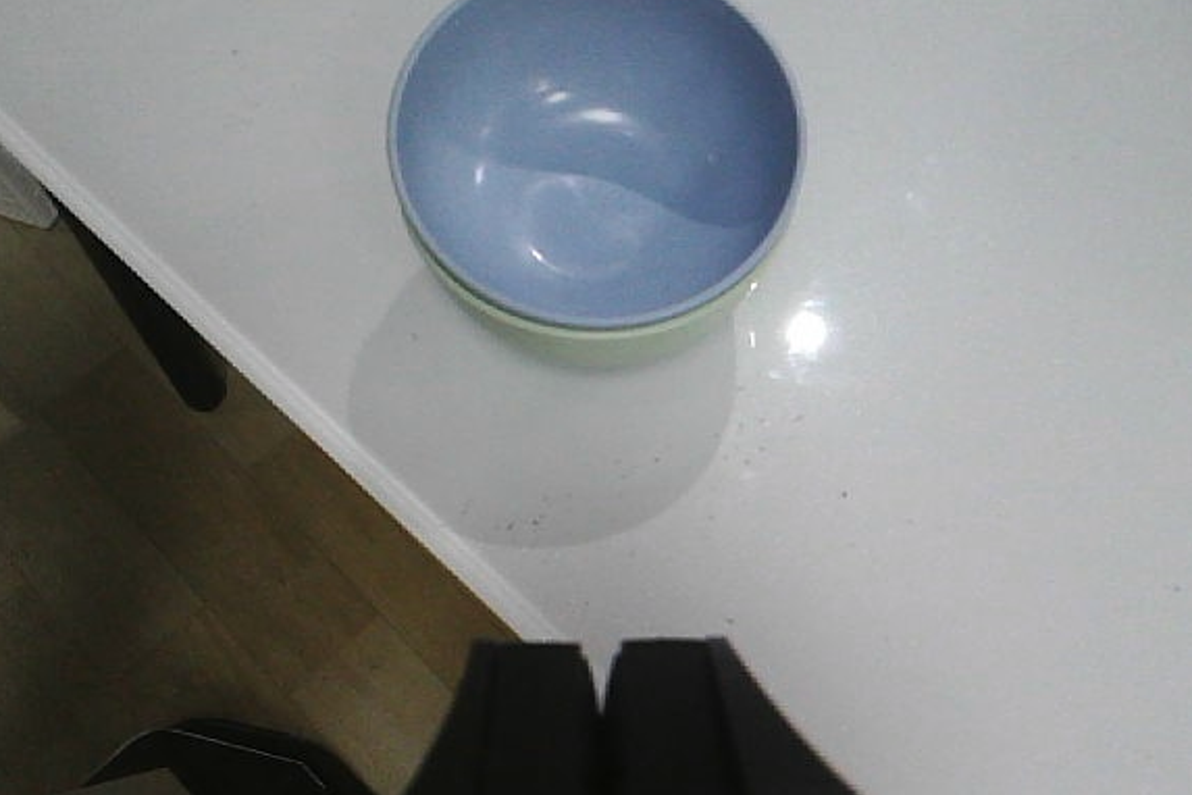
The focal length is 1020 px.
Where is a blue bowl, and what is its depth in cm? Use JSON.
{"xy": [596, 121], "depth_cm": 38.6}
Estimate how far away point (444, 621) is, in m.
1.147
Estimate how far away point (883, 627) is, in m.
0.334
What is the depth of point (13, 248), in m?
1.373
